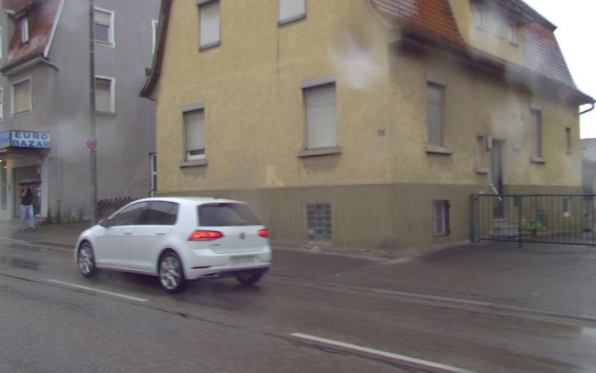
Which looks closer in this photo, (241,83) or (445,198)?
(445,198)

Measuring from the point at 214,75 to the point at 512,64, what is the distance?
8590 millimetres

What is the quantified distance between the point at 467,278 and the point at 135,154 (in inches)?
779

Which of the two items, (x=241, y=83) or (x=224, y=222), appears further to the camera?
(x=241, y=83)

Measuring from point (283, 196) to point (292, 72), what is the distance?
115 inches

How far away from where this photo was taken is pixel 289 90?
14.0 meters

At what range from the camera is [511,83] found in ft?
53.2

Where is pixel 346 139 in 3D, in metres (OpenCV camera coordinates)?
(1.09, -1.02, 12.77)

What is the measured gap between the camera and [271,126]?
14.4 metres

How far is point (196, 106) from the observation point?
16618 millimetres

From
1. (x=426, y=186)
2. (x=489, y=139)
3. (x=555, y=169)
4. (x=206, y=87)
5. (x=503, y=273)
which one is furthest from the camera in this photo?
(x=555, y=169)

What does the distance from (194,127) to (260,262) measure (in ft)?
31.2

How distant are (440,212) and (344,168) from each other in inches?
109

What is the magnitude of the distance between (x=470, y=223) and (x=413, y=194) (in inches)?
108

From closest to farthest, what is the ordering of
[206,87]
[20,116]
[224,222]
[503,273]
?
[224,222] < [503,273] < [206,87] < [20,116]

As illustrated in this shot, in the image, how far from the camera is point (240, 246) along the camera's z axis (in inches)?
319

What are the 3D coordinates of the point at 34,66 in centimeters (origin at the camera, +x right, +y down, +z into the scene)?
(-1100, -487, 2420)

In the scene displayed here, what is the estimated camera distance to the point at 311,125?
13.7 metres

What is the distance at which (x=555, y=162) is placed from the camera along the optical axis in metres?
18.9

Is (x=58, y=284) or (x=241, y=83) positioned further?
(x=58, y=284)

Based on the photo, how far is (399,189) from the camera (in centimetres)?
1212

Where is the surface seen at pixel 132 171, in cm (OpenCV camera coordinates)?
(-756, -68, 2640)

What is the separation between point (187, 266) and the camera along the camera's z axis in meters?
8.56
